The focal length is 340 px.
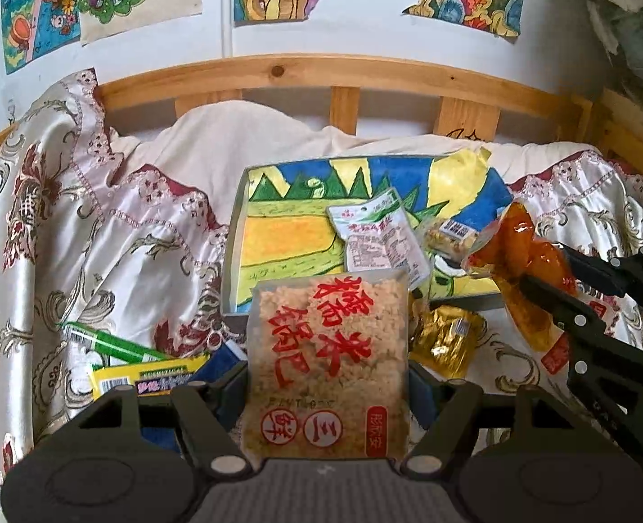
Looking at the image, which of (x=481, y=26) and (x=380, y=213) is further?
(x=481, y=26)

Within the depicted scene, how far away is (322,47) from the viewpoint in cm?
50.2

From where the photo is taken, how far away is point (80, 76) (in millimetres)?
386

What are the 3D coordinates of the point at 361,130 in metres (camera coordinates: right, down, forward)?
(0.069, -0.233, 0.560)

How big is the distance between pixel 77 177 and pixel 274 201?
0.933 ft

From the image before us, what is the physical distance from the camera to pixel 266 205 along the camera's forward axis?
44.9 centimetres

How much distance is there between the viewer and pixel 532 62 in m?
0.490

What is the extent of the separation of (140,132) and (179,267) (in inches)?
13.54

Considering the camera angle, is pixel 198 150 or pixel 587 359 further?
pixel 198 150

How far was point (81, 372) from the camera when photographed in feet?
0.695

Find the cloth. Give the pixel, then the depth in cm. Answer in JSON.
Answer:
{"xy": [122, 244], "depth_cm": 32.5}

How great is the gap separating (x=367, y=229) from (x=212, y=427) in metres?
0.345

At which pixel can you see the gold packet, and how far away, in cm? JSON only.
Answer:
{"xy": [446, 341], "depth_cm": 27.5}

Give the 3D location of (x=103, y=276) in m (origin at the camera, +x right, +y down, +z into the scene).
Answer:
(-0.235, 0.012, 0.305)

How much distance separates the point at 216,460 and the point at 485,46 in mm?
708

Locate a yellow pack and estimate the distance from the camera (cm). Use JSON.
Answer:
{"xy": [145, 379], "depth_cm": 22.6}

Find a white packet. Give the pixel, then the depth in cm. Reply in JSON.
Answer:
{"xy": [376, 238], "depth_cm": 38.5}

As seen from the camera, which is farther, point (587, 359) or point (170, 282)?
point (170, 282)

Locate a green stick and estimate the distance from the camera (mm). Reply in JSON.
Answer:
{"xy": [113, 343], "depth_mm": 238}

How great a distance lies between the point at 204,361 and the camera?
0.263m

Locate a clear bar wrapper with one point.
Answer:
[451, 235]

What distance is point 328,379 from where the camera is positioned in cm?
13.5

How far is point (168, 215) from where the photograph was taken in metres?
0.362
